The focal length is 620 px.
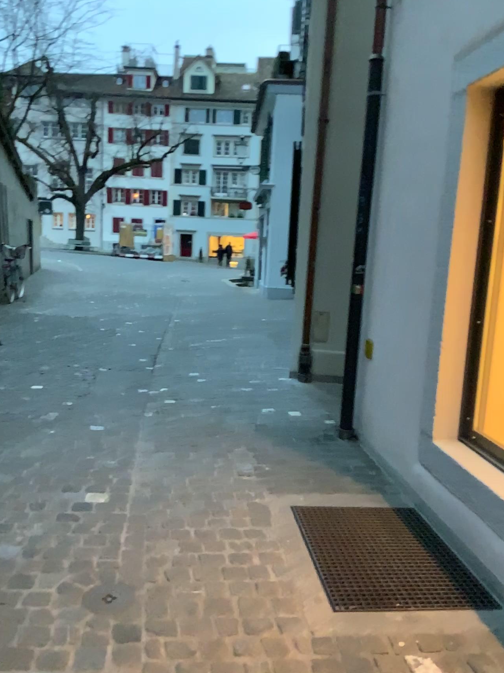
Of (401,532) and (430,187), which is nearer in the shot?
(401,532)

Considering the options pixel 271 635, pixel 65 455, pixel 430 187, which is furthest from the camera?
pixel 65 455

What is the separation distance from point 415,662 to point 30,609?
130 centimetres

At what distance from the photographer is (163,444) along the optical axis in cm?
399

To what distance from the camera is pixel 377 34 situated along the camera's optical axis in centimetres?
423

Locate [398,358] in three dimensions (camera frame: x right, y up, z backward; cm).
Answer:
(85, -13, -361)

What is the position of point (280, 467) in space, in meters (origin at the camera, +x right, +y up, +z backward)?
(0.17, -0.78, -3.71)

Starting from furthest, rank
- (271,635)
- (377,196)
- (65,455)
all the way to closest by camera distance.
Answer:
1. (377,196)
2. (65,455)
3. (271,635)

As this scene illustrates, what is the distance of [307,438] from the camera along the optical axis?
429cm

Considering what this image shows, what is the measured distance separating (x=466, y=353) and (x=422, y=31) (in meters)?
1.80

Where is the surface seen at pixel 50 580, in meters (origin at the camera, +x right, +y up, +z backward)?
(-0.75, -0.91, -2.31)

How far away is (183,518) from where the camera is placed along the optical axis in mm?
2949

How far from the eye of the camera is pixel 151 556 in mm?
2557

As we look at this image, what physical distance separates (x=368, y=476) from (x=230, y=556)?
4.30ft

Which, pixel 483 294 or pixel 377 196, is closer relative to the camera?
pixel 483 294

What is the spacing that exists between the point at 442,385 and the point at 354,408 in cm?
128

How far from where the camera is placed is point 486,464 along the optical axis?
2.68m

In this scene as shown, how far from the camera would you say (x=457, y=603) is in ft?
7.73

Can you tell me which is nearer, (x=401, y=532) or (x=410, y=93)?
(x=401, y=532)

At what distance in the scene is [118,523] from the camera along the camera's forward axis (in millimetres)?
2825

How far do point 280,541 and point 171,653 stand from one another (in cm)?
90

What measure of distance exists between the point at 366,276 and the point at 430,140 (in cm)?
126

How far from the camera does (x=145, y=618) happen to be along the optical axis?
214 centimetres
